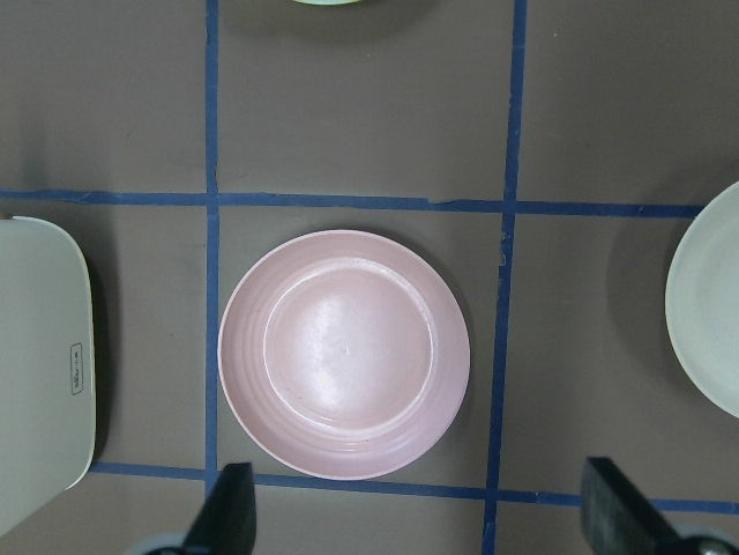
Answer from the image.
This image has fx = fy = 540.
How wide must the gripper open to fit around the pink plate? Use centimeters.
Approx. 20.7 cm.

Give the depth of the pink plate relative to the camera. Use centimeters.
Approx. 45.1 cm.

